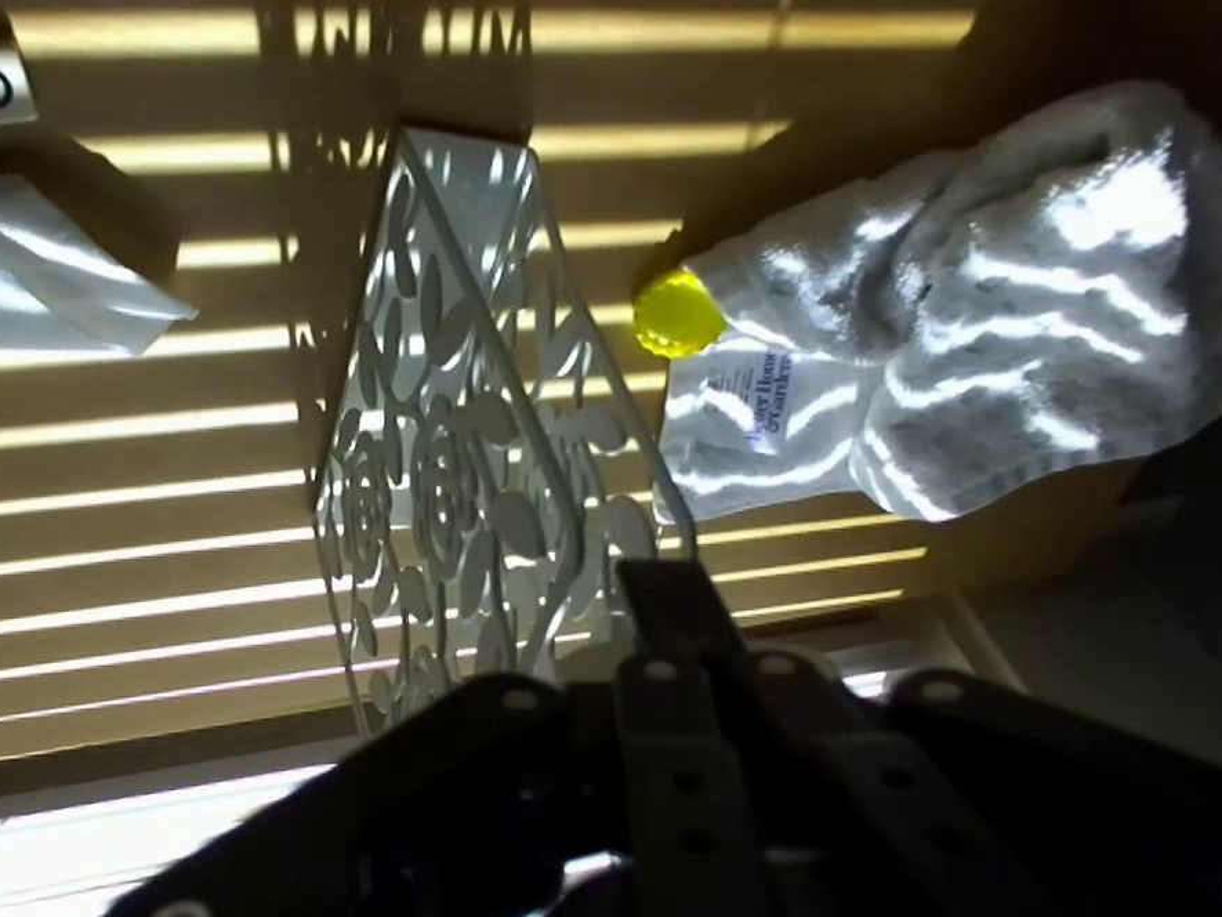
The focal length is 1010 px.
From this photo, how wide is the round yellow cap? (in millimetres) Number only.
28
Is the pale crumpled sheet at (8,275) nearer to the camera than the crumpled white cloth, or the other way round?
pale crumpled sheet
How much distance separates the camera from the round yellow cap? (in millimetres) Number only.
341
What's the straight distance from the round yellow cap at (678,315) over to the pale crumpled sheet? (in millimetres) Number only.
205
